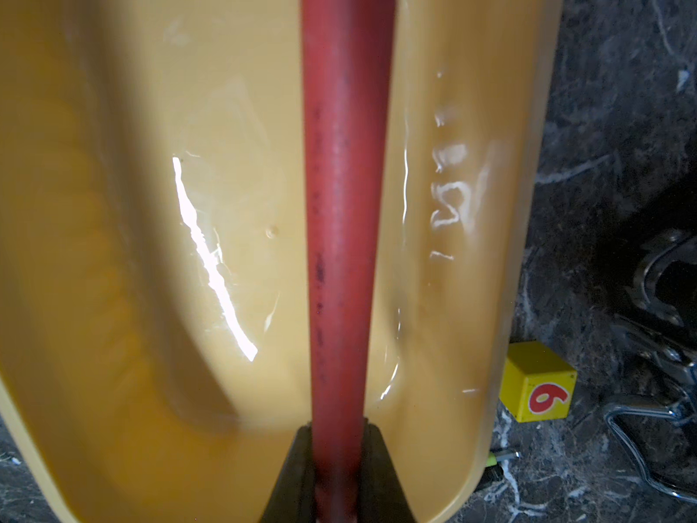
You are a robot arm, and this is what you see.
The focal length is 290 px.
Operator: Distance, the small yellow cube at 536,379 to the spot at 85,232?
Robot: 0.212m
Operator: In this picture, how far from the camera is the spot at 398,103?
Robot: 0.126m
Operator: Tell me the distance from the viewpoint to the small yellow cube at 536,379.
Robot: 0.154m
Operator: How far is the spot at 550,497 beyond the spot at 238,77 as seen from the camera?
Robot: 0.104m
